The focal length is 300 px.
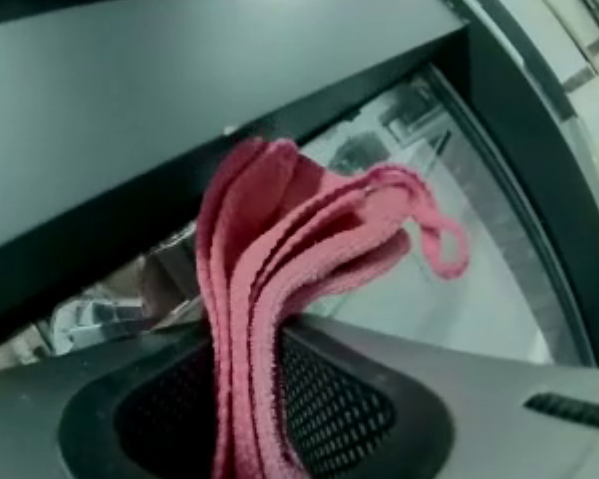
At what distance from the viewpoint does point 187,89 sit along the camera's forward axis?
6.8 centimetres

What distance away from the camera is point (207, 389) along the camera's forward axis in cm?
9.1

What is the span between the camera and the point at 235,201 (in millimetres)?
96

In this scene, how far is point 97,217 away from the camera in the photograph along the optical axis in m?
0.061

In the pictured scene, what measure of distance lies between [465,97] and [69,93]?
1.645 ft

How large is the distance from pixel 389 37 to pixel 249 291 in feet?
0.529

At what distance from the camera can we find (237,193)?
0.096 m

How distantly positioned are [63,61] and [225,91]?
4.4cm

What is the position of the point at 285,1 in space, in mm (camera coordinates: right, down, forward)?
(-2, -103, 107)

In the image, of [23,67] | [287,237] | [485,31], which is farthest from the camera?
[485,31]

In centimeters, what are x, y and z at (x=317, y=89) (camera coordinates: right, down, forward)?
(0.8, -5.1, 9.7)

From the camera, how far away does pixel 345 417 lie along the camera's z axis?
0.252ft

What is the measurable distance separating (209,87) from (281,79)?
0.090 feet

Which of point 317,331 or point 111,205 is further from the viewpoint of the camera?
point 317,331

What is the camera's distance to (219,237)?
0.094 metres

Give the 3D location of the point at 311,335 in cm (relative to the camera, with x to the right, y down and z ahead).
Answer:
(0.4, 2.8, 9.0)

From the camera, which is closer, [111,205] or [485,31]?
[111,205]

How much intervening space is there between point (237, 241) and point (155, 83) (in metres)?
0.056

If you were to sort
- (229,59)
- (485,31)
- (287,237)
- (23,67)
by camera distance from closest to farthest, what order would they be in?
(23,67), (229,59), (287,237), (485,31)

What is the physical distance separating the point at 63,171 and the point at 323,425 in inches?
3.69

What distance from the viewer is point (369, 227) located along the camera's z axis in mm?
110

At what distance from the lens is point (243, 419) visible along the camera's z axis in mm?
90

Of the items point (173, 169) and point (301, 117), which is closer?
point (173, 169)
